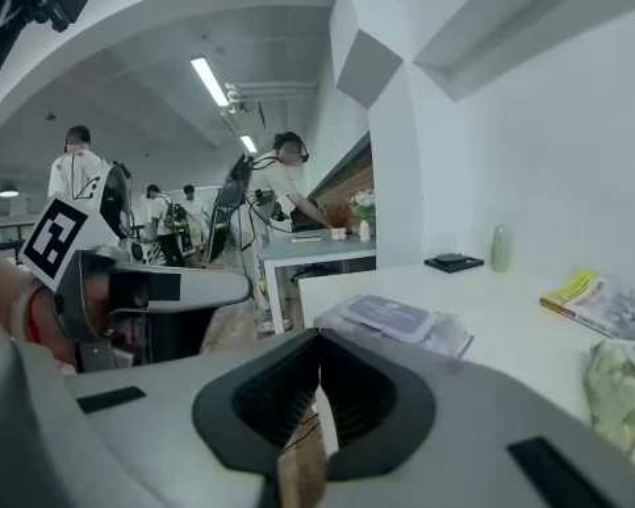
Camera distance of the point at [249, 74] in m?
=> 2.19 m.
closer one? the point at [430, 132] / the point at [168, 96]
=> The point at [430, 132].
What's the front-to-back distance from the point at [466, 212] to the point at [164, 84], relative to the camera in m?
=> 1.39 m.
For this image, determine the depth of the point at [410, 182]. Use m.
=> 0.63 m.
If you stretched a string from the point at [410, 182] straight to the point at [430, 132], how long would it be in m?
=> 0.19 m.
